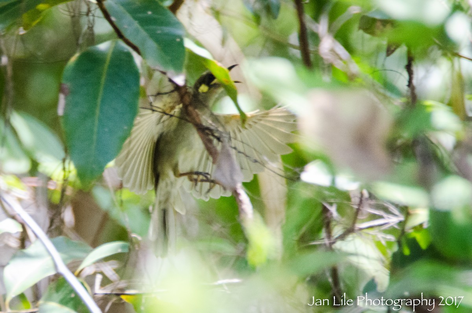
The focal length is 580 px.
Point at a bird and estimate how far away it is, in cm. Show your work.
Position in the image: (186, 153)
Opposite edges: (126, 187), (283, 108)
Span in pixels = sqrt((283 - 126)^2 + (187 - 108)^2) = 176 px
True span ≈ 17.6 cm
Depth = focal length * true span / span in pixels = 580 * 17.6 / 176 = 58.0 cm
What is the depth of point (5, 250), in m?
0.61
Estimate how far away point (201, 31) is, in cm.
55.7
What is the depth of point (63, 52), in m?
0.66
